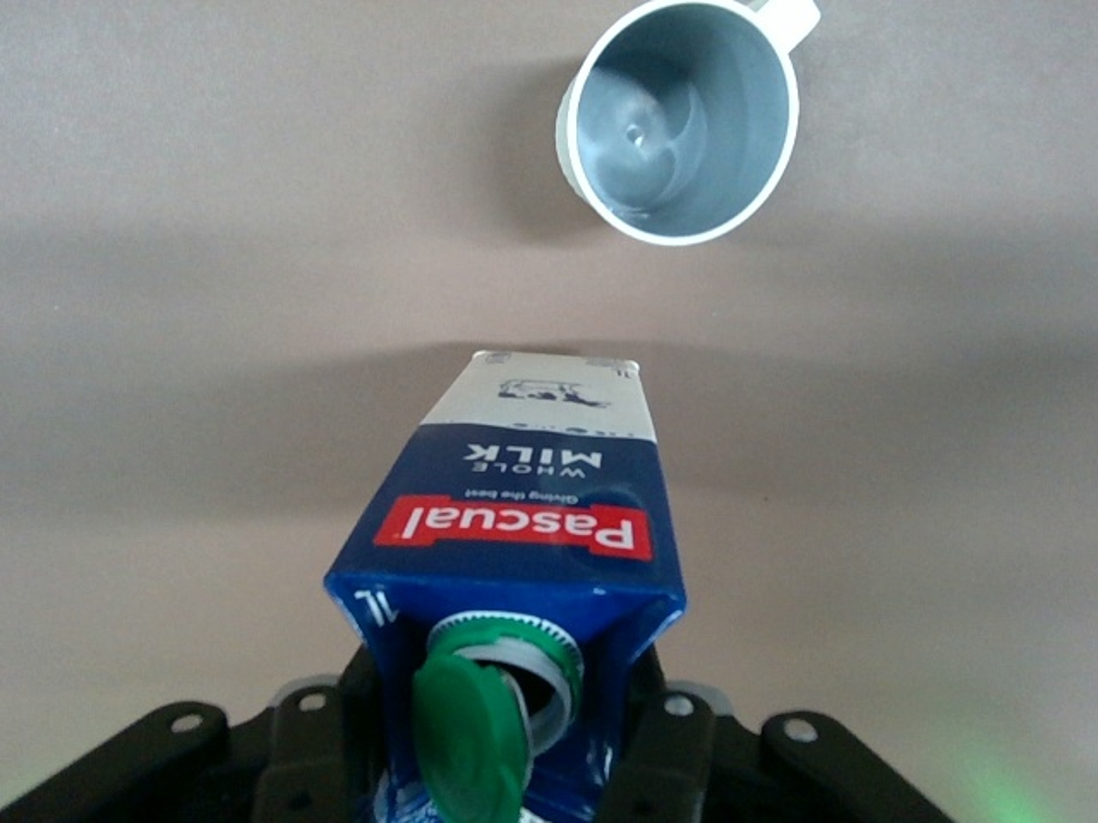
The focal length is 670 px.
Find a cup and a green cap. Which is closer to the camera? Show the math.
Cup: pixel (680, 107), depth ~ 31.4 cm
Green cap: pixel (470, 732), depth ~ 11.4 cm
Compare the depths: 11.4 < 31.4
Answer: green cap
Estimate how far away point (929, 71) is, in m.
0.321
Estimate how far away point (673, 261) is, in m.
0.345
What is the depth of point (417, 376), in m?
0.358
